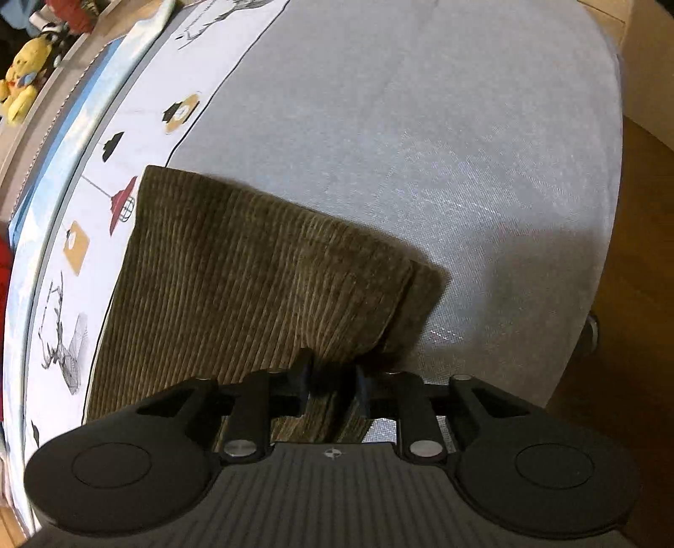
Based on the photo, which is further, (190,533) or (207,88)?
(207,88)

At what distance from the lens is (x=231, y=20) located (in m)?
0.309

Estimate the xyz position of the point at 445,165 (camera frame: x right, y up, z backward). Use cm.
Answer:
(6.4, 6.8, -16.6)

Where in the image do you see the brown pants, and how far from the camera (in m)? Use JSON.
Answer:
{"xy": [236, 278], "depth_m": 0.170}

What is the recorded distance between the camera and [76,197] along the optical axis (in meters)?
0.381

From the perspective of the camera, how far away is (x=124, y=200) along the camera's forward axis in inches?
11.85

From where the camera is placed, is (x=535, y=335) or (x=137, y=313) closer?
(x=535, y=335)

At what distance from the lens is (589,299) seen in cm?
12.5

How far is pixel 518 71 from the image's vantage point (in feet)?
0.514

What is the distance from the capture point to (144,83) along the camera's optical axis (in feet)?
1.216

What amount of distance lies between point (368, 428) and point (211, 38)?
0.485 m

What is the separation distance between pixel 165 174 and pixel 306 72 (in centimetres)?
14.3

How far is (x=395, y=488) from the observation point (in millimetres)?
47

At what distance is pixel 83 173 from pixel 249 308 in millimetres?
494

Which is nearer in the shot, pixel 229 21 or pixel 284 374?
pixel 284 374

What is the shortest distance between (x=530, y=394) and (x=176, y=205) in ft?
0.814

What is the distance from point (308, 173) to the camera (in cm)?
19.9

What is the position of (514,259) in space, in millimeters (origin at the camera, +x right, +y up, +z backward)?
(94, 12, -145)
